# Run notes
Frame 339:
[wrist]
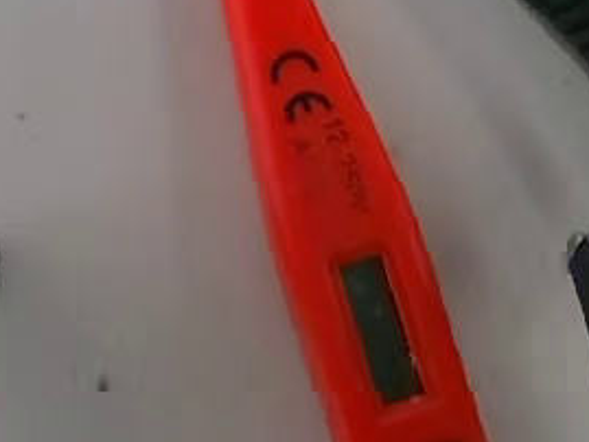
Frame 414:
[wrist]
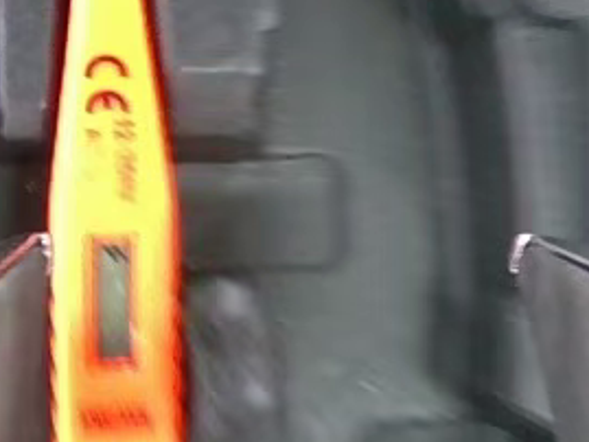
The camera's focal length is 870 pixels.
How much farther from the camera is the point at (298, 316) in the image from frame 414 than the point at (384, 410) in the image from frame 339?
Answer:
4.4 centimetres
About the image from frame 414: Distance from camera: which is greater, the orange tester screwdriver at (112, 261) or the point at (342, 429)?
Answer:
the point at (342, 429)
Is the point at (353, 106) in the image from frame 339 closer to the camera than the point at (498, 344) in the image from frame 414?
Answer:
yes
